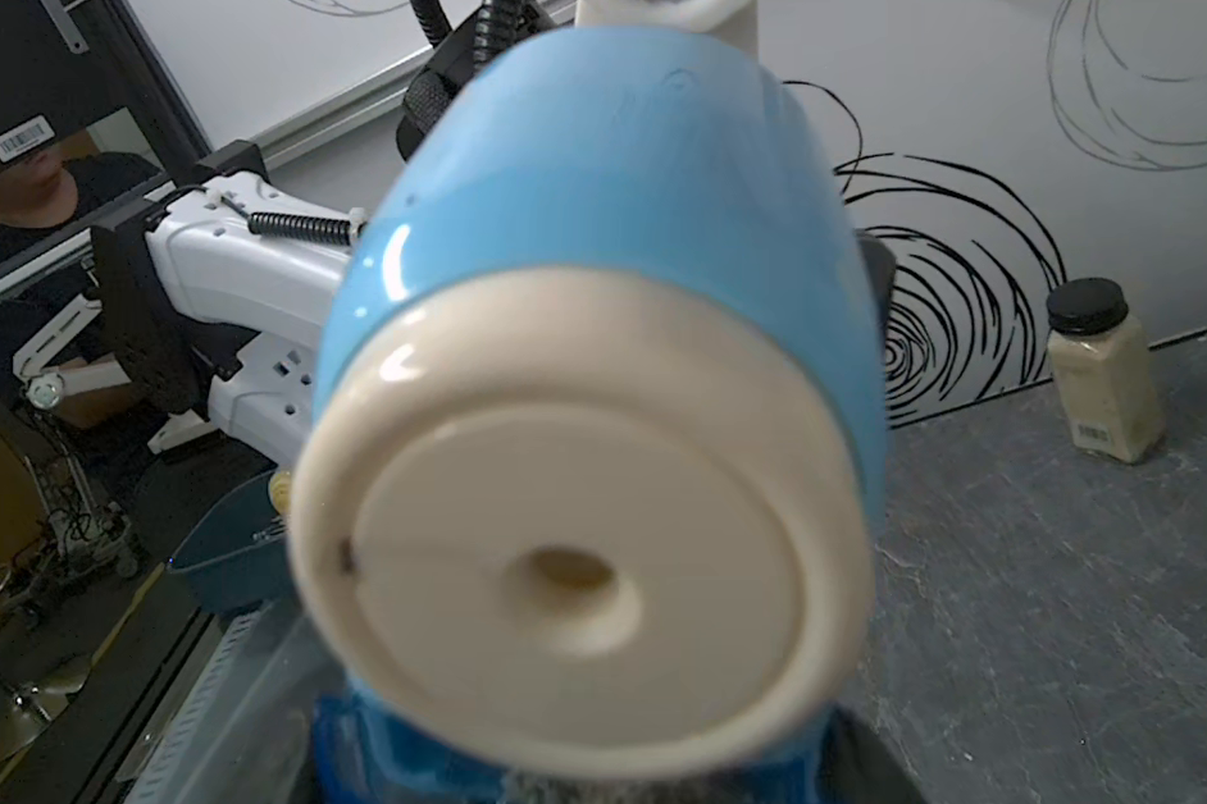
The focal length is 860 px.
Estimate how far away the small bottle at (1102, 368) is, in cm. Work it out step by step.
True size: about 11.4 cm
Edges: (1076, 279), (1130, 462)
Apparent size = sqrt((1130 - 1076)^2 + (462 - 279)^2) = 191 px
Distance from the camera = focal length * true size / apparent size = 860 * 11.4 / 191 = 51.3 cm
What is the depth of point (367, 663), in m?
0.077
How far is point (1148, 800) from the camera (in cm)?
38.8
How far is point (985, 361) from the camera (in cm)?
72.1
